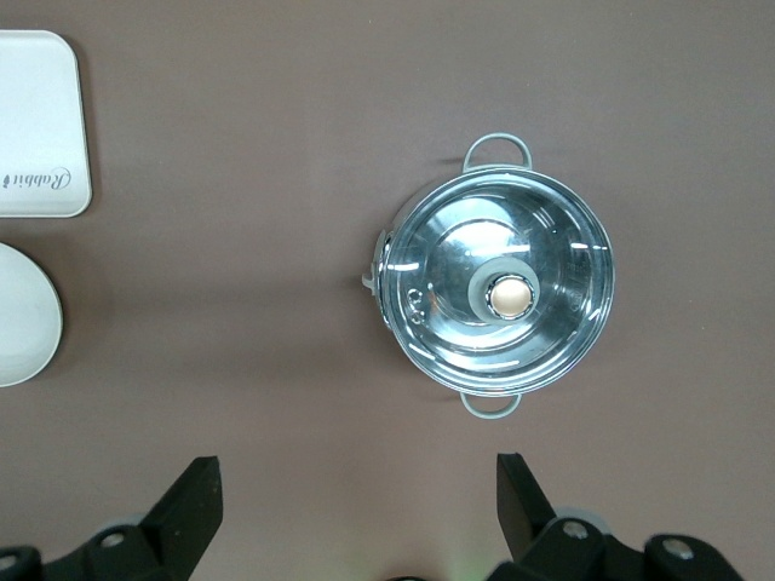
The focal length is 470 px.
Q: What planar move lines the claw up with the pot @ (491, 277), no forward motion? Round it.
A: 11 centimetres to the right, 4 centimetres up
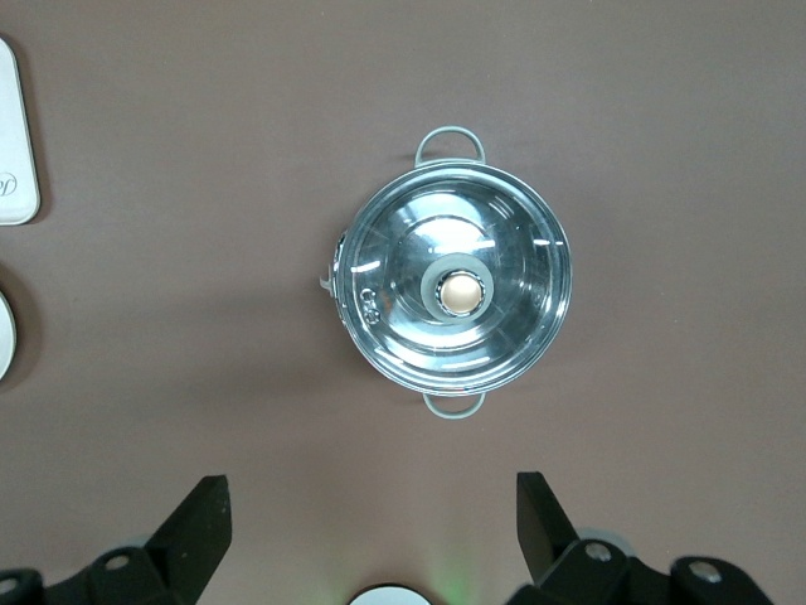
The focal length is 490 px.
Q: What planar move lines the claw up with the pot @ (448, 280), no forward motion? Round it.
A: 5 centimetres to the right, 5 centimetres up
